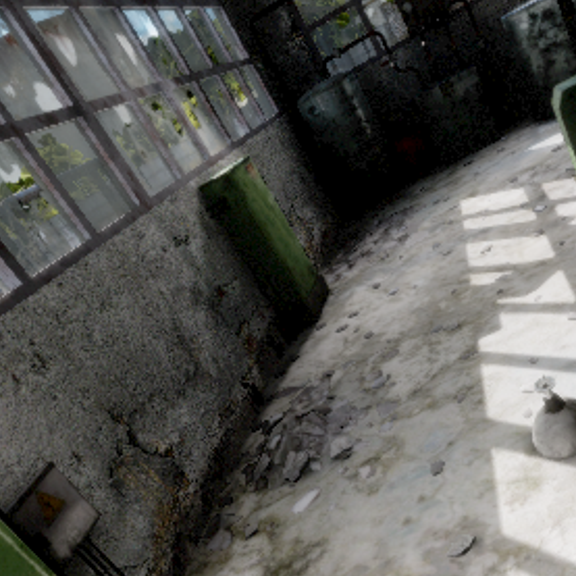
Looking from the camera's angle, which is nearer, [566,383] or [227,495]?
[566,383]

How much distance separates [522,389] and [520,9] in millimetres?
10697

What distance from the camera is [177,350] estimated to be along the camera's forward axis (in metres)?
7.58

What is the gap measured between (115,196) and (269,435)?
49.2 m

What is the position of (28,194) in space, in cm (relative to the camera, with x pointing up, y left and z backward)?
(445, 1339, -3978)

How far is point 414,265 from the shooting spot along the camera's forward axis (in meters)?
10.3

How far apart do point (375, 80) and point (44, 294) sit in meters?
11.9

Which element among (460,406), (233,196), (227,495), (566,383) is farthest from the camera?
(233,196)

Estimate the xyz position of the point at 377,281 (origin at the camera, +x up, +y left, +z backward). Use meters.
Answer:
(0.05, -1.45, -10.59)

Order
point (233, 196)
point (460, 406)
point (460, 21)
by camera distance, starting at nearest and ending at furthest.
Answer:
point (460, 406) → point (233, 196) → point (460, 21)

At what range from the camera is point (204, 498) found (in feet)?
21.9

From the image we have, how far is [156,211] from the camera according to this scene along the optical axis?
8677 mm

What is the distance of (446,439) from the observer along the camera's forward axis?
5.47m

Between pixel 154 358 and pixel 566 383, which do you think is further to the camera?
pixel 154 358

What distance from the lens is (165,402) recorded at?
22.7 feet

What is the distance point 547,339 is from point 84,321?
4.30 meters

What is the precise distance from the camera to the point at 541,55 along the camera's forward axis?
44.9 feet

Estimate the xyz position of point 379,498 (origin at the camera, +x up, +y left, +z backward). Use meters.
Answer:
(-1.74, -0.75, -5.24)

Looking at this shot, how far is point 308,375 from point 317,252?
5.39 m

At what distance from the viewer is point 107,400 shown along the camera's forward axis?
20.3 feet

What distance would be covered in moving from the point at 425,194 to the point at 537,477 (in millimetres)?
10441

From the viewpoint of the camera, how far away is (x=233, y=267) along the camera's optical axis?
389 inches

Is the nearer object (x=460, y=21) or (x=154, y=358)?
(x=154, y=358)
